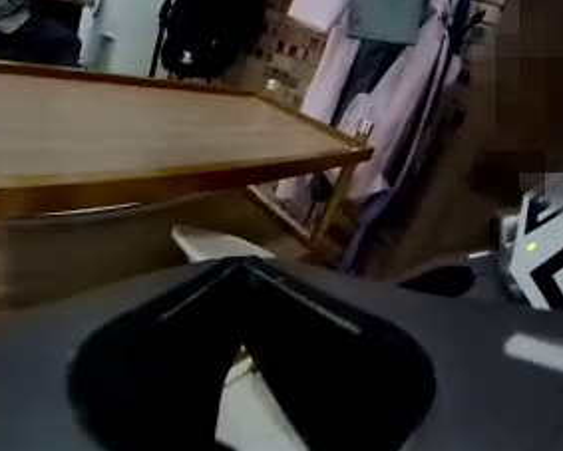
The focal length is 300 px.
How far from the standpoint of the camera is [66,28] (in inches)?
43.84

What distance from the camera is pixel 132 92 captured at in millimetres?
369

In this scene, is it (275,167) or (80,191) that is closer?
(80,191)

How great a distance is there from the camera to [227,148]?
12.60 inches

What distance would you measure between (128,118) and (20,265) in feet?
0.858

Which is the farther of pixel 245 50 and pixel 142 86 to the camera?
pixel 245 50

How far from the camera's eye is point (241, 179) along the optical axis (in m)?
0.274

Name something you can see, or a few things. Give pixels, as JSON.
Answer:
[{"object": "slipper", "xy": [219, 243]}]

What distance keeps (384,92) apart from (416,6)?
0.615ft

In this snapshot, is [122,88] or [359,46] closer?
[122,88]

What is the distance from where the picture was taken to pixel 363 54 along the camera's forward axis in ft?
2.011

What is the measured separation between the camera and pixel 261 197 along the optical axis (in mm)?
687

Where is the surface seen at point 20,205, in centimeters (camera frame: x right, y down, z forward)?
(-15.3, -0.1, 14.4)

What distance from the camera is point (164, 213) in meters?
0.553

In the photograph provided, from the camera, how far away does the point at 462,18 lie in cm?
52.6

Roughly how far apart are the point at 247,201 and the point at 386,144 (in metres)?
0.323

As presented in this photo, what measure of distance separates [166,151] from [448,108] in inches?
32.94

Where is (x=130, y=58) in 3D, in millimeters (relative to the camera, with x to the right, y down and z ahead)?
(-915, -969, 1463)
